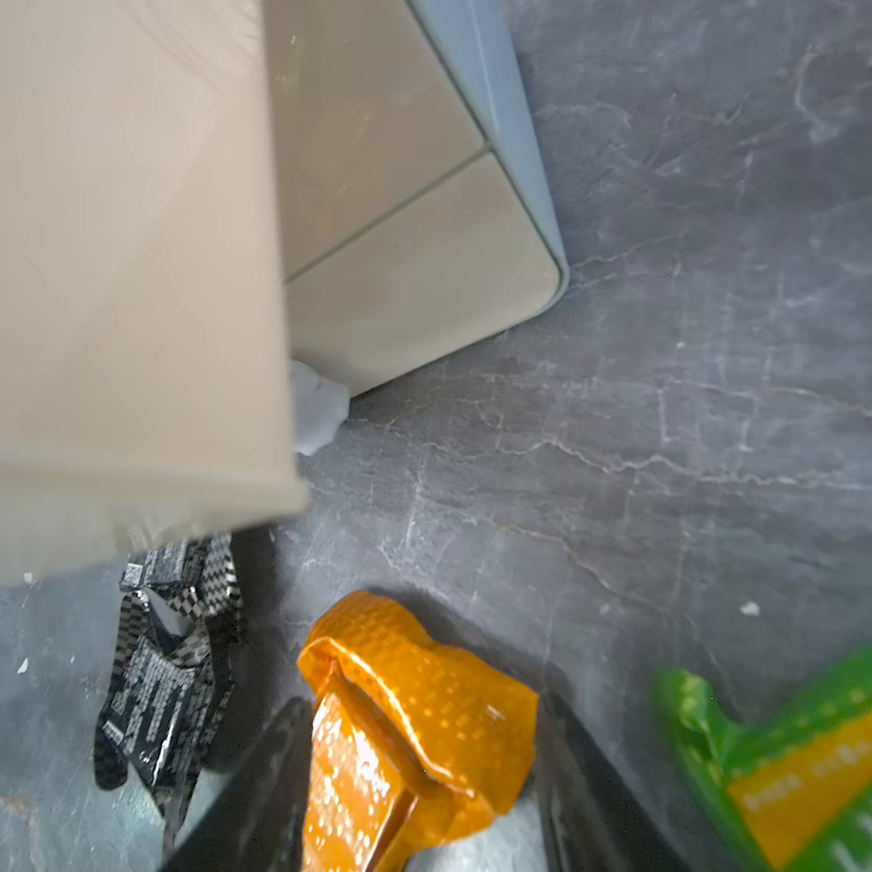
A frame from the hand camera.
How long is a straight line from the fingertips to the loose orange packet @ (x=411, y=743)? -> 0.8 inches
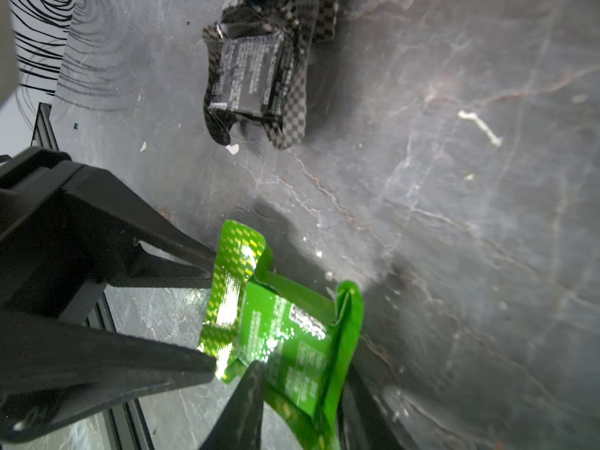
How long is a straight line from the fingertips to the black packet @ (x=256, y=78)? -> 4.4 inches
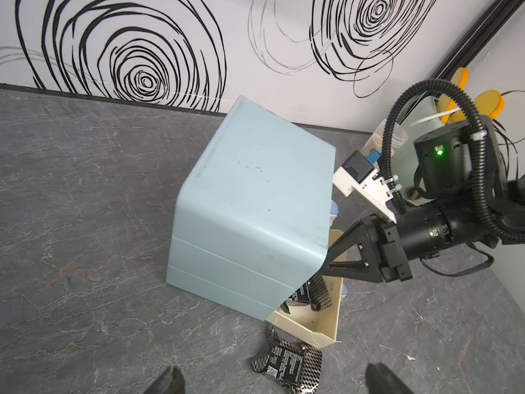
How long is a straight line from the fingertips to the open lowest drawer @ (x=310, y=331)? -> 9.1 inches
